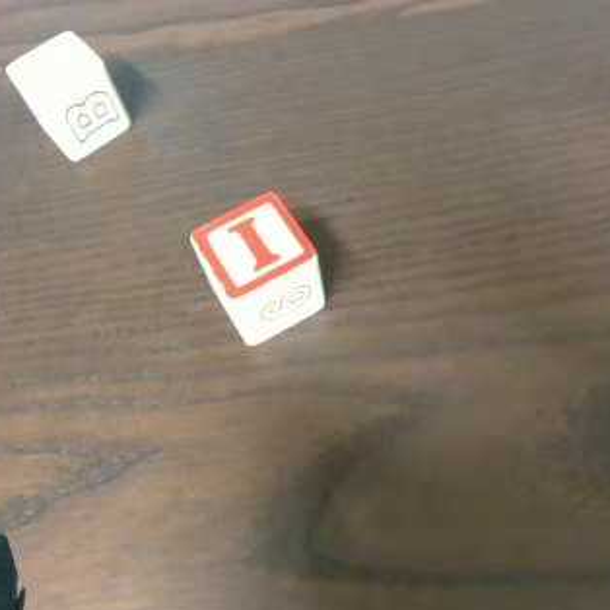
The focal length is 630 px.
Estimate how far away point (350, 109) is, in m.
0.250
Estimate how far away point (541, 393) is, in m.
0.190
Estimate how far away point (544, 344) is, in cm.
19.6
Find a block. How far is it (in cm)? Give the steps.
Position in the image: (251, 245)
Edges: (232, 212), (295, 326)
Size in pixels = √((295 − 232)² + (326 − 212)²) = 130 px
Actual size ≈ 4.1 cm
Depth = focal length × actual size / size in pixels = 630 × 4.1 / 130 = 19.9 cm
